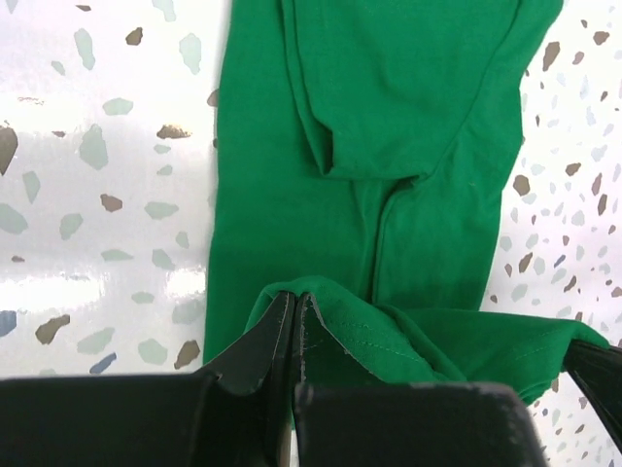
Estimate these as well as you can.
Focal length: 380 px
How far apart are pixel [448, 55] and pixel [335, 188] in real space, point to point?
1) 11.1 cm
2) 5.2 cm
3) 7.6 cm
1) 11.1 cm
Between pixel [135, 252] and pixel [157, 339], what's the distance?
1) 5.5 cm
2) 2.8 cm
1) 5.5 cm
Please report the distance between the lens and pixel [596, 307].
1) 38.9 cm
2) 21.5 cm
1) 38.9 cm
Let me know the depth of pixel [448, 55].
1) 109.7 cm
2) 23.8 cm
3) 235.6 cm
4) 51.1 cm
2) 23.8 cm
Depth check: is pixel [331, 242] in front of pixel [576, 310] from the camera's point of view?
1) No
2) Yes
2) Yes
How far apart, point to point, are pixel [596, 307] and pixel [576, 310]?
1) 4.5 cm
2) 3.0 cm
2) 3.0 cm
